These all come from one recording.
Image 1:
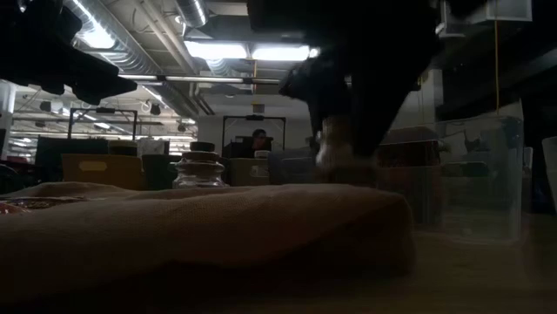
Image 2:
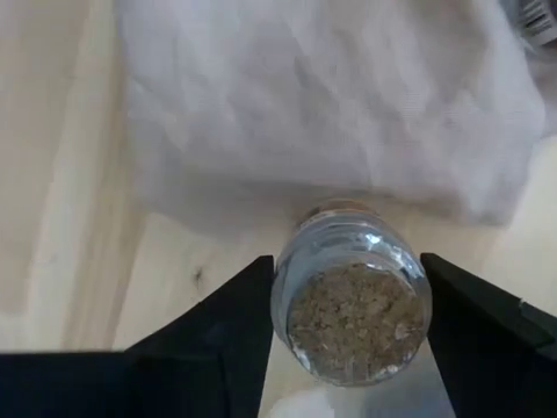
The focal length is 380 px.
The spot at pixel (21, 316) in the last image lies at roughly 192mm from the camera.
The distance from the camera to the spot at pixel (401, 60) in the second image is 113mm.
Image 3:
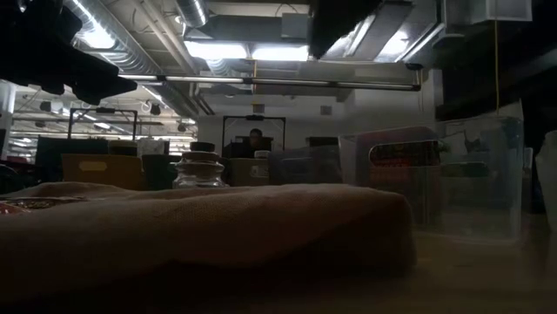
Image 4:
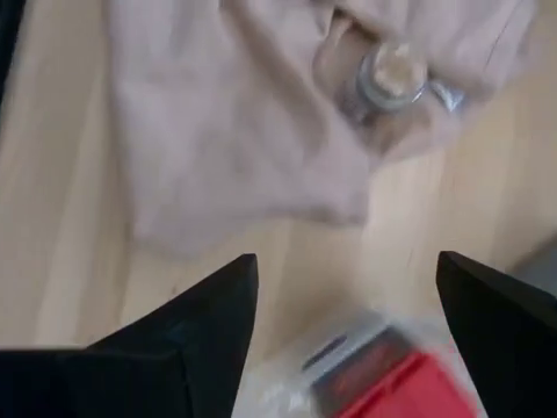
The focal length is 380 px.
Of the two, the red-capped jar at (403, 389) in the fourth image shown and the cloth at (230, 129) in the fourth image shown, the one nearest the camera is the red-capped jar.
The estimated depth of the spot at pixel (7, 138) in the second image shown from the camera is 175mm.
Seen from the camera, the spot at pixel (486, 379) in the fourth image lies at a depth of 78mm.
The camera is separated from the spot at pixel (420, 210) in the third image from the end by 149mm.
